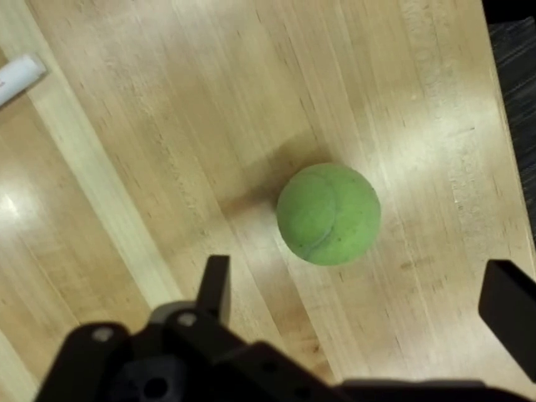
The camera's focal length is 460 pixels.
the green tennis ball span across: 61 mm
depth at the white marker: 262 mm
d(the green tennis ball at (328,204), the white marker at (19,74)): 191 mm
